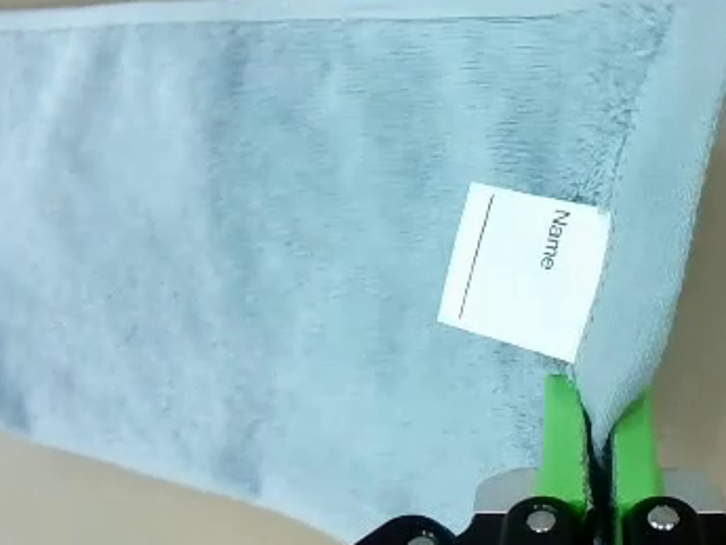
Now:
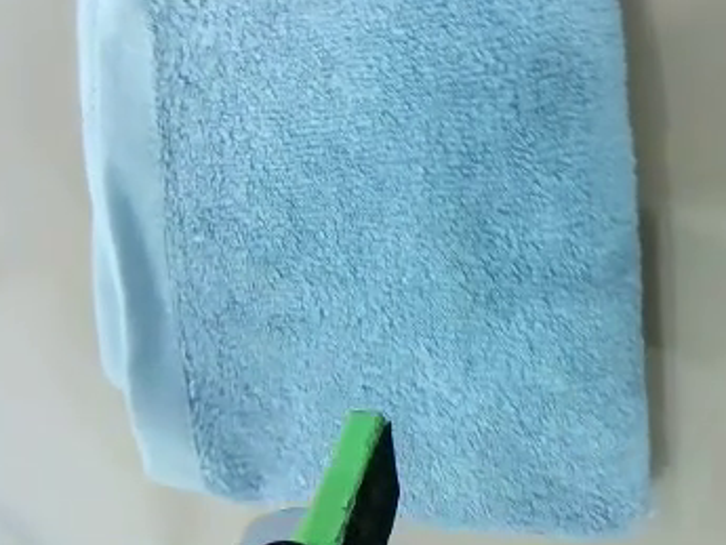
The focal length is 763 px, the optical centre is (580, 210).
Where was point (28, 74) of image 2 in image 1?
out of view
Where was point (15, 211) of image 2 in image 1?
out of view
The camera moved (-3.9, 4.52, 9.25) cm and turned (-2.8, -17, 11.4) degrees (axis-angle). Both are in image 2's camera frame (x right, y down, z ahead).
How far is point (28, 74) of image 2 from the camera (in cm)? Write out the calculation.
In image 1: out of view, so can't triangulate
Estimated depth ≈ 24.6 cm
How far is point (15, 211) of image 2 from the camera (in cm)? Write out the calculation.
In image 1: out of view, so can't triangulate
Estimated depth ≈ 27.5 cm
